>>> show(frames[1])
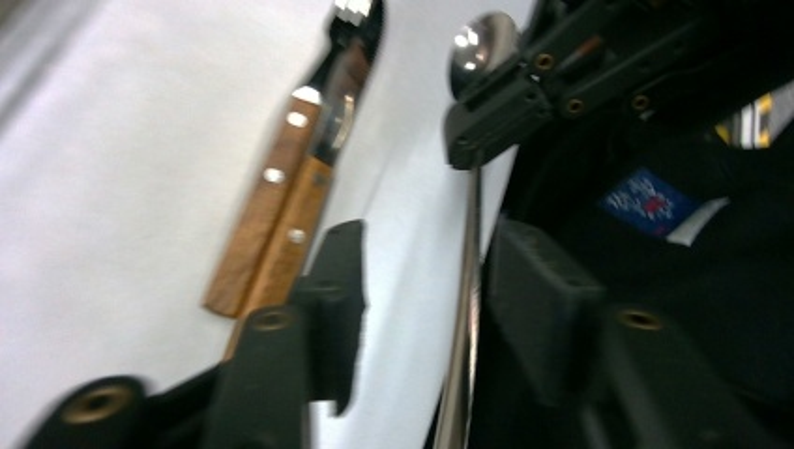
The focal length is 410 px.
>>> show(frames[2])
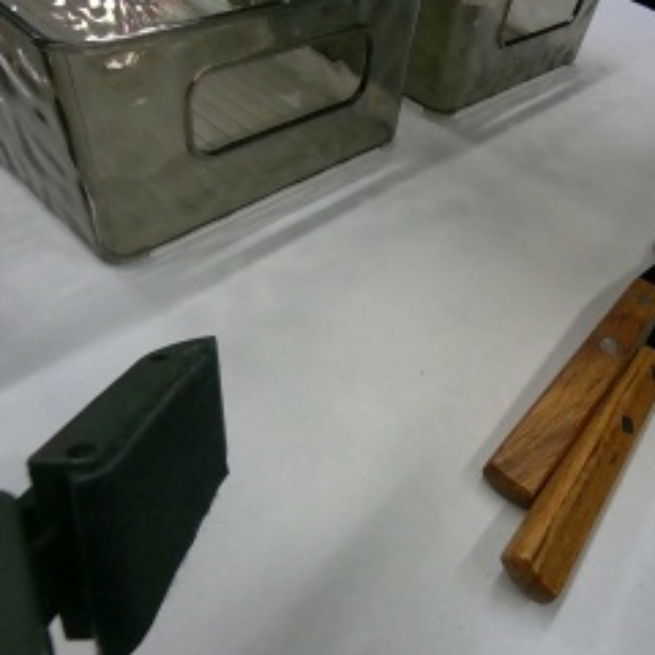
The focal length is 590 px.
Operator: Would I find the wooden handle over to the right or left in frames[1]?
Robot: left
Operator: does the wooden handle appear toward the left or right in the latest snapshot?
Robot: right
